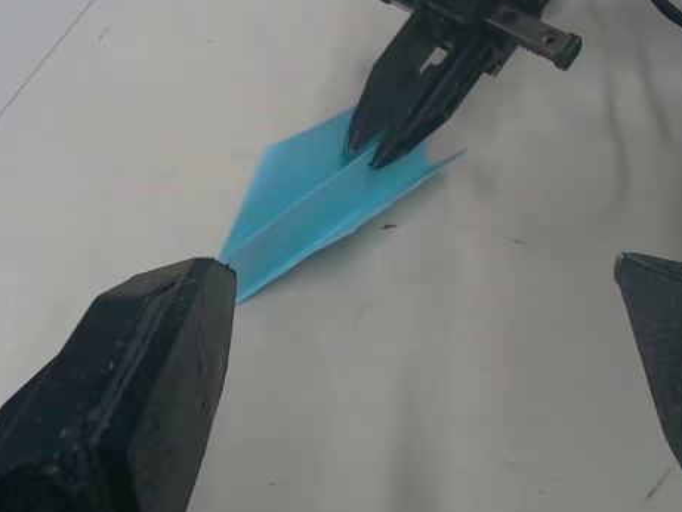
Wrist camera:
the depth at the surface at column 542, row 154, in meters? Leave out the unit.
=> 0.279
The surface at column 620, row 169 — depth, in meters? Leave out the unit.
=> 0.274
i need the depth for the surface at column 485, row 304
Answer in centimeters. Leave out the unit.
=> 24.1
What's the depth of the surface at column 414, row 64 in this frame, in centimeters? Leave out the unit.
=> 23.9
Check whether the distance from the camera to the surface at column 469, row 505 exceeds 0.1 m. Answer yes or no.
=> Yes
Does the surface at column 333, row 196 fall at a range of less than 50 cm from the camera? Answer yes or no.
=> Yes
